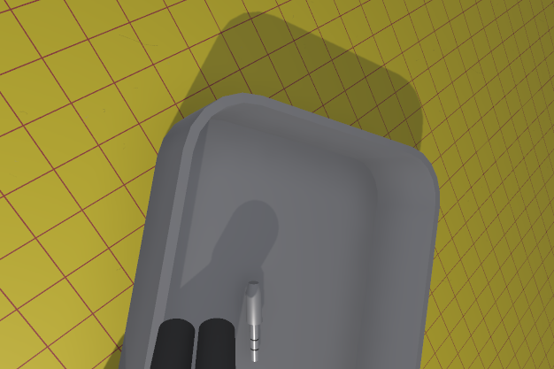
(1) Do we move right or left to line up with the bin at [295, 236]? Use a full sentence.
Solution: For alignment with the bin at [295, 236], the direction of travel is right.
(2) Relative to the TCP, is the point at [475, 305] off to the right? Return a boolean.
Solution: True
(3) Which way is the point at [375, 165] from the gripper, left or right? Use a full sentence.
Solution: To grasp the point at [375, 165], the jaws have to slide right.
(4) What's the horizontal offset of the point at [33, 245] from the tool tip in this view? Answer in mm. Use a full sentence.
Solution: The off-center distance of the point at [33, 245] from the gripper centerline is 109mm left.
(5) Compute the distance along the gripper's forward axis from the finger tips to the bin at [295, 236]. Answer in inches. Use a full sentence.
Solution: The along-axis distance from the fingertips to the bin at [295, 236] works out to 6.4in.
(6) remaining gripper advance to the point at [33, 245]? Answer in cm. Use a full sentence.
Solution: Counting only the direction the gripper points, the point at [33, 245] is ahead of the jaw tips by 9.7cm.
